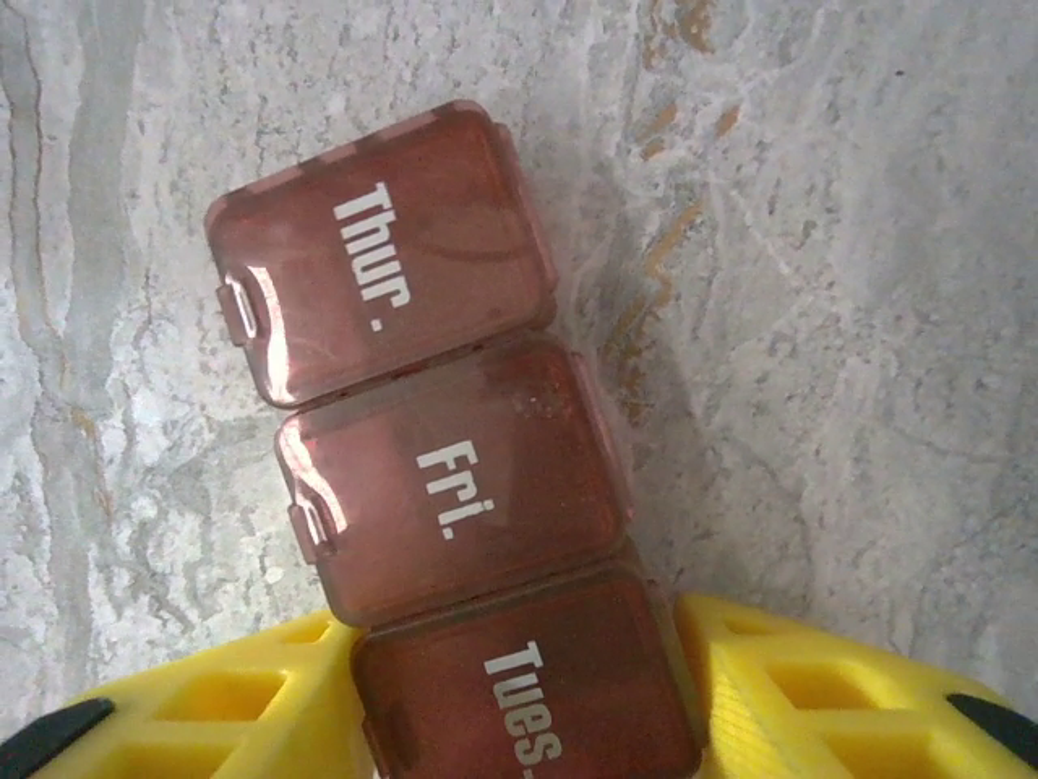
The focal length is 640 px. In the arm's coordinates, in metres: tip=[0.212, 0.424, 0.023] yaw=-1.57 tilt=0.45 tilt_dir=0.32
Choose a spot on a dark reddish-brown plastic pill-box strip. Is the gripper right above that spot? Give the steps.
Dark reddish-brown plastic pill-box strip: pixel (391, 252)
Where the gripper would land: (528, 630)
Offset right in the image ≈ -0.013 m
Offset up in the image ≈ 0.053 m
Image right, in the arm's axes = (cos(yaw), sin(yaw)) = (cos(-1.57), sin(-1.57)) = (0.001, -1.000)
Image up, in the arm's axes = (-sin(yaw), cos(yaw)) = (1.000, 0.001)
Move = offset right × image right + offset up × image up = -0.013 × (0.001, -1.000) + 0.053 × (1.000, 0.001) = (0.053, 0.013) m
Target = tip + move = (0.212, 0.424) + (0.053, 0.013) = (0.265, 0.437) m
Length of the move = √(0.053² + 0.013²) = 0.055 m
Lined up (within 0.02 m)? 0.055 ≥ 0.02, so no
